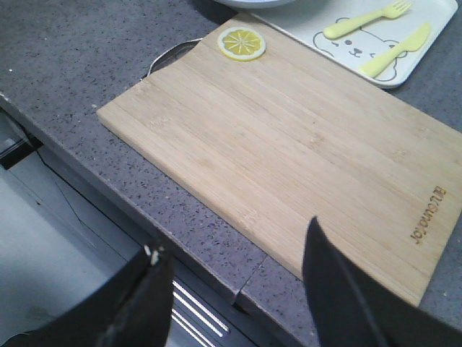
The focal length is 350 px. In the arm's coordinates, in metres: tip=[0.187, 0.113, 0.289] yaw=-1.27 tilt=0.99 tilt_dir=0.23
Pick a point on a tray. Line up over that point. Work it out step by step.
Tray: at (302, 19)
Spot straight below the gripper: below the picture
Error right in the picture: about 0.114 m
Error up in the picture: about 0.404 m
Picture right, in the arm's axes = (cos(yaw), sin(yaw)) = (cos(-1.27), sin(-1.27)) = (0.296, -0.955)
Picture up, in the arm's axes = (-sin(yaw), cos(yaw)) = (0.955, 0.296)
Move = error right * picture right + error up * picture up = 0.114 * (0.296, -0.955) + 0.404 * (0.955, 0.296) = (0.420, 0.011) m
Target = tip + move = (0.187, 0.113) + (0.420, 0.011) = (0.607, 0.124) m
Length of the move = sqrt(0.420^2 + 0.011^2) = 0.420 m
Already lined up (within 0.02 m)? 0.420 >= 0.02, so no
